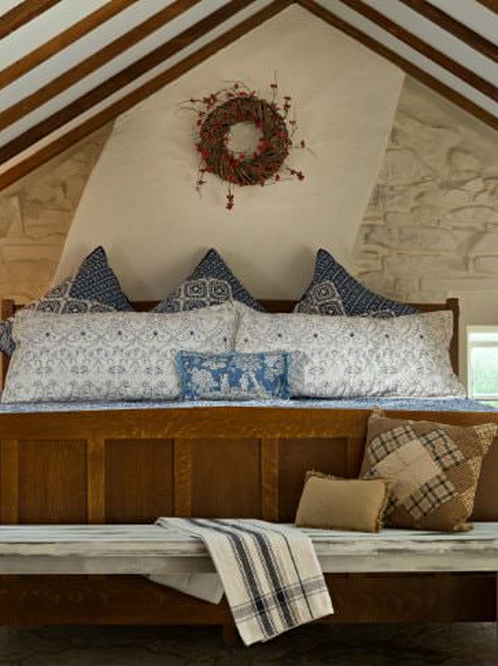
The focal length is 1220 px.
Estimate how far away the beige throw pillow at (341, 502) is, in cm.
324.0
